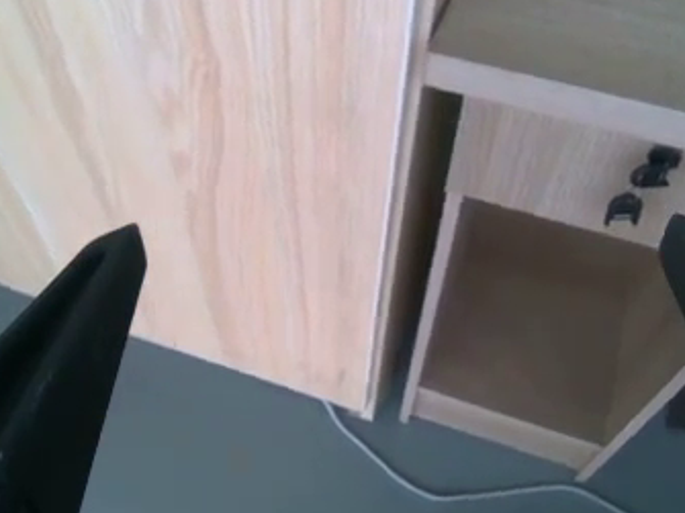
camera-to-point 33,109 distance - 677 millimetres
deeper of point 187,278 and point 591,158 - point 187,278
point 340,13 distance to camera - 475 millimetres
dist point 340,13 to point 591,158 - 214 millimetres
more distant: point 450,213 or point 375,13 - point 450,213
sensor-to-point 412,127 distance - 553 millimetres
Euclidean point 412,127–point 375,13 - 111 millimetres
